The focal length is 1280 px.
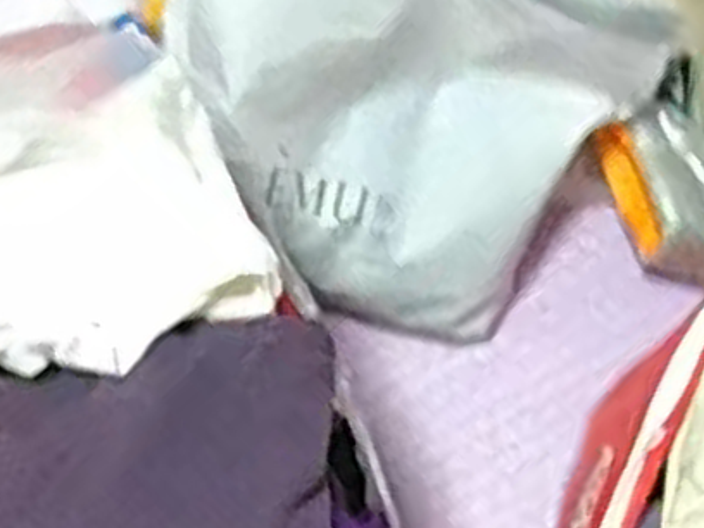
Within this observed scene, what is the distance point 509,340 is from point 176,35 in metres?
0.301

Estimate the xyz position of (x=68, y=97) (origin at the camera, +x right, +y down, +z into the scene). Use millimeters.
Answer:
(-139, -82, 625)

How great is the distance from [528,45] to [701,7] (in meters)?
0.172

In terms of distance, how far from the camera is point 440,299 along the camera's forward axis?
0.816 meters

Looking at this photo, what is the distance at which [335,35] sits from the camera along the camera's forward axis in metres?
0.761

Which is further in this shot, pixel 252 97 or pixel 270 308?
pixel 252 97

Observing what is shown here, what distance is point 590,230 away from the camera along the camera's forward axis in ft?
2.938

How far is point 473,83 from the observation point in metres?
0.802

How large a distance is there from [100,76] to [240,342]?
0.563ft

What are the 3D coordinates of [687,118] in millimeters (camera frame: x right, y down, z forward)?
(226, -98, 866)

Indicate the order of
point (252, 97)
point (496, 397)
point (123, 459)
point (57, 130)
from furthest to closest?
point (496, 397), point (252, 97), point (57, 130), point (123, 459)

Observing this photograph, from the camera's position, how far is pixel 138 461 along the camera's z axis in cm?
51.5

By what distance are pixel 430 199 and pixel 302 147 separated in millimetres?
87

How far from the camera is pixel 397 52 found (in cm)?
78.5

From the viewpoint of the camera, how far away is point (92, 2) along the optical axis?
0.751 metres

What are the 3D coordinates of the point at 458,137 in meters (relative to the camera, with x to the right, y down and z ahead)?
(0.066, -0.080, 0.803)

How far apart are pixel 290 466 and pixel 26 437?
10.9 cm

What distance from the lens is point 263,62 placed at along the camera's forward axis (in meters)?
0.753

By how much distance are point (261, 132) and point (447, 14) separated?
0.135 metres

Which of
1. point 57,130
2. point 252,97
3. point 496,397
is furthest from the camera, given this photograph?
point 496,397

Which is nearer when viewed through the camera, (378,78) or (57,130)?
(57,130)

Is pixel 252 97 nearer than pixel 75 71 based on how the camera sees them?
No

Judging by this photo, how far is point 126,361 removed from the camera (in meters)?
0.543
